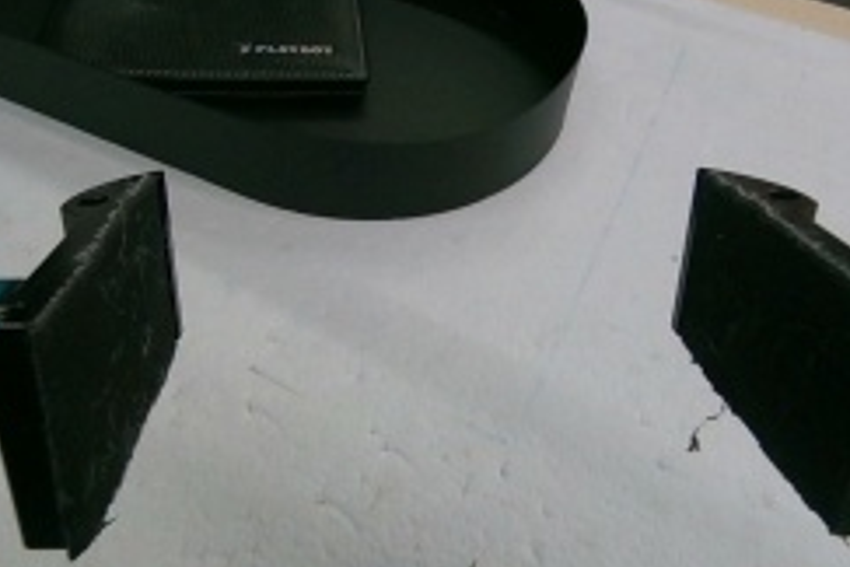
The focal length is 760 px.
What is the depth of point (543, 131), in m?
0.24
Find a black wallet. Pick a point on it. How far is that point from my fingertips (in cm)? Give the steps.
Where the fingertips would meet: pixel (426, 306), depth ≈ 11.2 cm
Black wallet: pixel (204, 12), depth ≈ 27.6 cm
Ahead = object depth - fingertip depth = 27.6 - 11.2 = 16.4 cm
Right of the fingertips ≈ -6.8 cm
Down from the fingertips ≈ -9.7 cm
Total distance = sqrt(ahead^2 + right^2 + down^2) = sqrt(16.4^2 + (-6.8)^2 + (-9.7)^2) = 20.2 cm
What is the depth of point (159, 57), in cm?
25.9
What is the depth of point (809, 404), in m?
0.09
